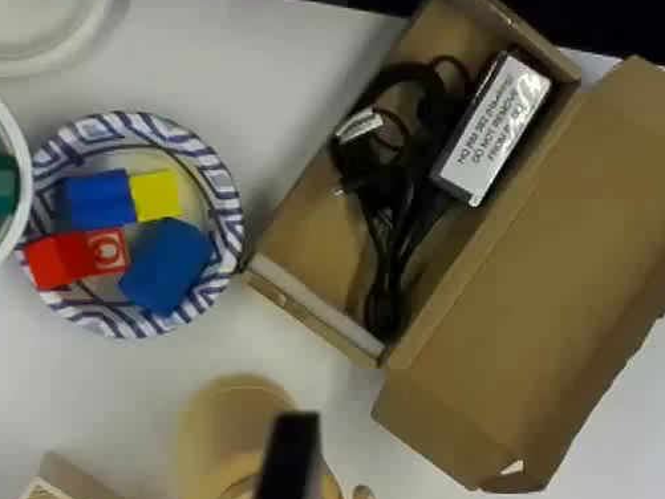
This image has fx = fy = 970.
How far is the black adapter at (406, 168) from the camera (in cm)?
68.2
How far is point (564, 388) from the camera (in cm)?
75.5
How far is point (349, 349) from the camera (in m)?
0.700
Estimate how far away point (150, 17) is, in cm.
66.6
